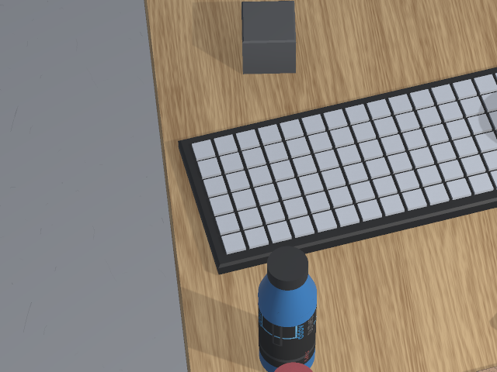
measured depth of the keyboard @ <346, 170>:
1.58 m.
camera-nearest of the block @ <269, 37> and the bottle @ <286, 311>:
The bottle.
the spot at pixel <187, 168> depth:
1.59 m.
sensor-to-spot at pixel <484, 208> distance:
1.58 m.
